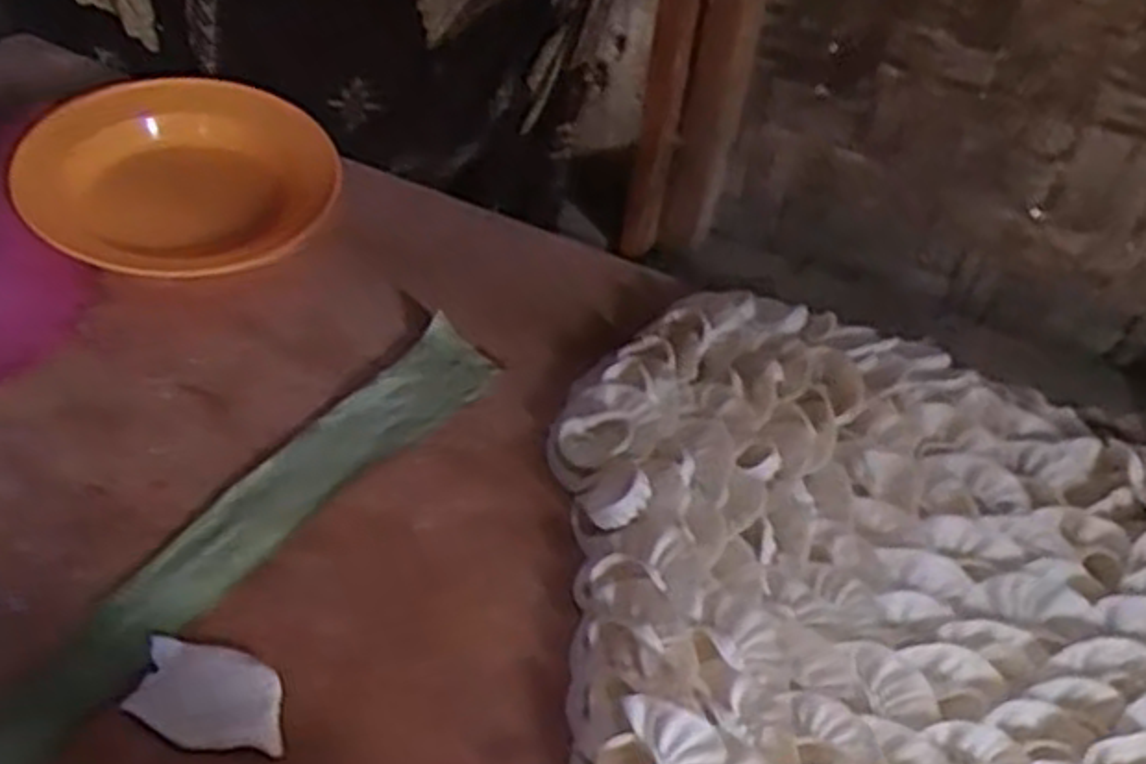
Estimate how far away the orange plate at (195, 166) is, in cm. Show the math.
Opposite edges: (7, 178), (341, 178)
Physical size ~ 23.7 cm
Apparent size = 341 - 7 = 334 px
Focal length ~ 1190 px
Distance = focal length * physical size / apparent size = 1190 * 23.7 / 334 = 84.4 cm
